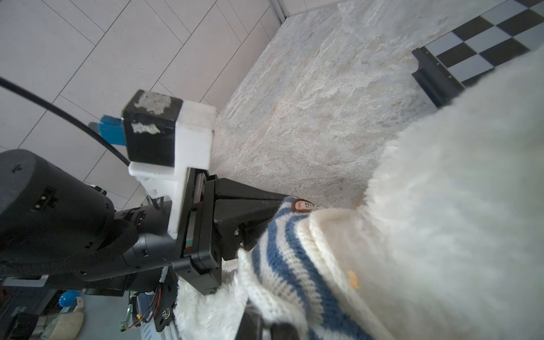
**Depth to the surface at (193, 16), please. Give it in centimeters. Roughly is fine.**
54 cm

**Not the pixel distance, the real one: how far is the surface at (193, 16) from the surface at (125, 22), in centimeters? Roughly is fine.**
17 cm

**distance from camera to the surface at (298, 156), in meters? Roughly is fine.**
0.35 m

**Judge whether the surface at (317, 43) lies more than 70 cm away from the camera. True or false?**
false

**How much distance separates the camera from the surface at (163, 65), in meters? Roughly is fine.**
0.55 m

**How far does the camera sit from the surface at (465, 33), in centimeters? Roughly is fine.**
24 cm

